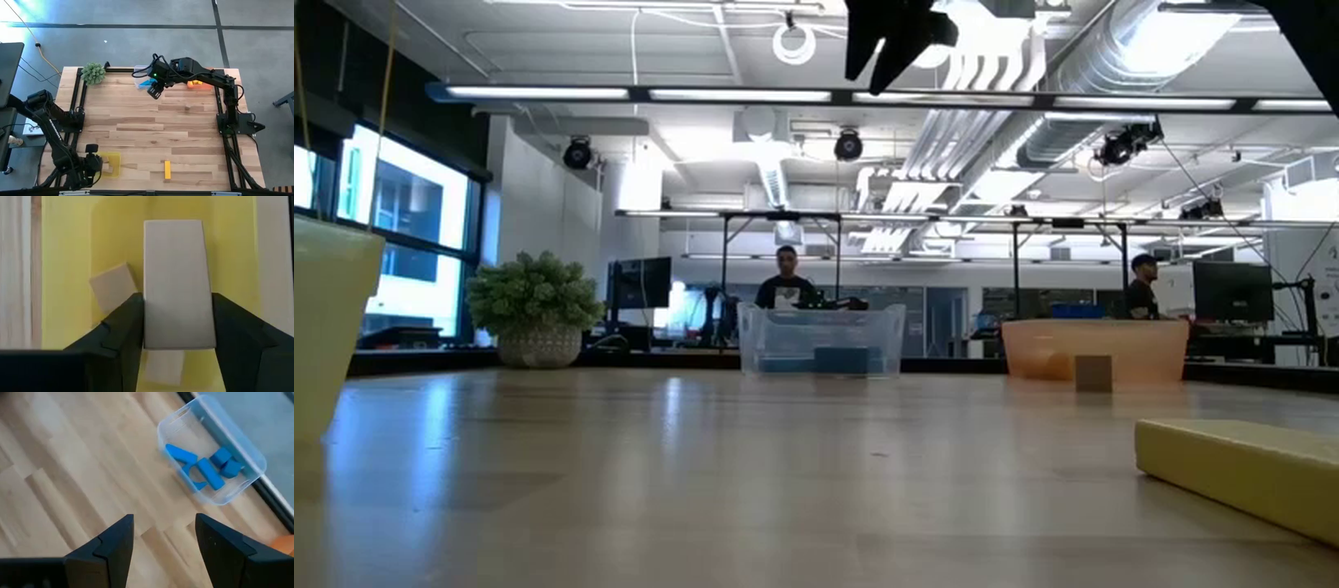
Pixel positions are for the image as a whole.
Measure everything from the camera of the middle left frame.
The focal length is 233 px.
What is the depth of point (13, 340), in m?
0.20
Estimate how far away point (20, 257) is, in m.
0.20
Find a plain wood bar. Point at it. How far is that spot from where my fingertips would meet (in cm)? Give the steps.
Where the fingertips would meet: pixel (178, 305), depth ≈ 11.0 cm
Plain wood bar: pixel (172, 270), depth ≈ 10.3 cm
Ahead = object depth - fingertip depth = 10.3 - 11.0 = -0.7 cm
Right of the fingertips ≈ -0.3 cm
Down from the fingertips ≈ -1.7 cm
Total distance = √(ahead² + right² + down²) = √((-0.7)² + (-0.3)² + (-1.7)²) = 1.9 cm
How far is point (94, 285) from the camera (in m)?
0.17
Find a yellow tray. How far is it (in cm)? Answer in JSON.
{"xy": [69, 219], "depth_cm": 20.2}
